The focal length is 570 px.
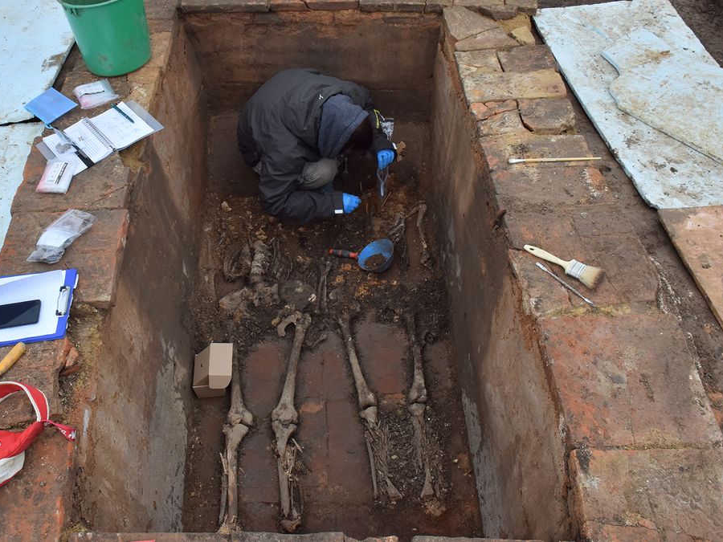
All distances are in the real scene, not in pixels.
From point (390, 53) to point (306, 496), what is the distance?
3.44 metres

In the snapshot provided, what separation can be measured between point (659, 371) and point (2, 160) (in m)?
4.11

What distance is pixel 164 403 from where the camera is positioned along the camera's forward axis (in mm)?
3328

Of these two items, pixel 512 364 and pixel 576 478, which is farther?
pixel 512 364

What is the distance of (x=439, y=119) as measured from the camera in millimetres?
4587

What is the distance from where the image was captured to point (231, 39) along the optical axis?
456cm

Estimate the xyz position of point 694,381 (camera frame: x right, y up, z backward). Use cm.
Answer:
(136, -45, -245)

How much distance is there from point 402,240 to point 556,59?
1690 millimetres

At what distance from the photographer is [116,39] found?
355 centimetres

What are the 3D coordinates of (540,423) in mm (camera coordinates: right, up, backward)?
(794, -682, -2615)

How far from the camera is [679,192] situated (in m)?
3.35

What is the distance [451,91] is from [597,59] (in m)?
1.05

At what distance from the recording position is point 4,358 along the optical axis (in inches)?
93.7

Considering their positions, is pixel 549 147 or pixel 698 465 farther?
pixel 549 147

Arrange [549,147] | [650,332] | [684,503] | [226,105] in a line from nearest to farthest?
[684,503], [650,332], [549,147], [226,105]

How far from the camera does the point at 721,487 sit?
2.22m

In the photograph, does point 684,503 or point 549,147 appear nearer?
point 684,503

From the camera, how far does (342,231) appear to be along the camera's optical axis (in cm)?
466

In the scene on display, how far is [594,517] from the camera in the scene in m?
2.17

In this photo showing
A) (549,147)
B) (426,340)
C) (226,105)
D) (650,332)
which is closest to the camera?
(650,332)

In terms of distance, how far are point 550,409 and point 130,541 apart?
70.8 inches

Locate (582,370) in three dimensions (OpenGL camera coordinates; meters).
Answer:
(0.92, -0.42, -2.47)

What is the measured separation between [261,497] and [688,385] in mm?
2362
